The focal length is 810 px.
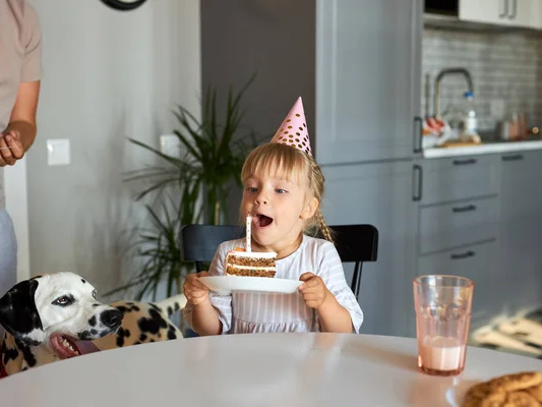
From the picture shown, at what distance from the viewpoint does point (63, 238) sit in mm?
3262

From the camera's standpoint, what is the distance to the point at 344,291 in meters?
1.74

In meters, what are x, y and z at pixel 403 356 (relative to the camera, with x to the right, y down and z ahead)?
(0.21, 0.24, 1.29)

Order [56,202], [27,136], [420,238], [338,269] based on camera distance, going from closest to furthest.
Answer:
[338,269] < [27,136] < [56,202] < [420,238]

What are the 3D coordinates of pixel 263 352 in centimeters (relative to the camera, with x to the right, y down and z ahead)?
(-1, 24, 130)

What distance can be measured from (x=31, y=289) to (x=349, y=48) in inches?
77.1

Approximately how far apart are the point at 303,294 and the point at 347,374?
315 millimetres

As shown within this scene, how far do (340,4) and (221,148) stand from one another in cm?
77

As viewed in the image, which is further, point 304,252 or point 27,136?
point 27,136

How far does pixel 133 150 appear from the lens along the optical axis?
3446mm

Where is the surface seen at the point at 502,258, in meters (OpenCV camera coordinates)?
(1.24, 0.30, 4.32)

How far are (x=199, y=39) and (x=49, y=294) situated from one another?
202cm

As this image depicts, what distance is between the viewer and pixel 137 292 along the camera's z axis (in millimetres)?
3516

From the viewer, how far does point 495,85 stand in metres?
5.15

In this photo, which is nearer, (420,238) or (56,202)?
(56,202)

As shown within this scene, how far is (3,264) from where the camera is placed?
2.14 m

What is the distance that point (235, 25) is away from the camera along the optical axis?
3.51 meters

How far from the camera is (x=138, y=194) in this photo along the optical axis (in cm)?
348

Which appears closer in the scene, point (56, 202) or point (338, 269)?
point (338, 269)

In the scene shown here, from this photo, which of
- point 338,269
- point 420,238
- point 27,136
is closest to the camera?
point 338,269

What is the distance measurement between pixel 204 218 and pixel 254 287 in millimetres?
2255

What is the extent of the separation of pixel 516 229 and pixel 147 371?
11.5ft

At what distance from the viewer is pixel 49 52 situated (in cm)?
313
